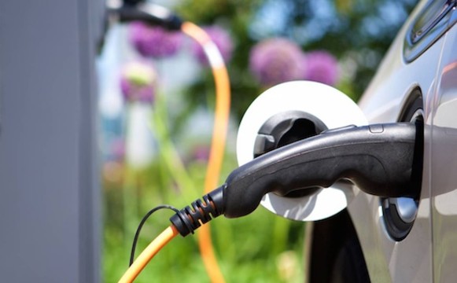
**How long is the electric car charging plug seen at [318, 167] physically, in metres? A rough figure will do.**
0.21m

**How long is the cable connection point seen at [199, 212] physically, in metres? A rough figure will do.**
0.05m

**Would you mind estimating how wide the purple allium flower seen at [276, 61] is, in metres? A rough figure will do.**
0.10m

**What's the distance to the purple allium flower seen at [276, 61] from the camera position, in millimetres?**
2380mm

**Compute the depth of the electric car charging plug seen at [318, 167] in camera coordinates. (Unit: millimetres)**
865mm

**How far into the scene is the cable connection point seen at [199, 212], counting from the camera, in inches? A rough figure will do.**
35in

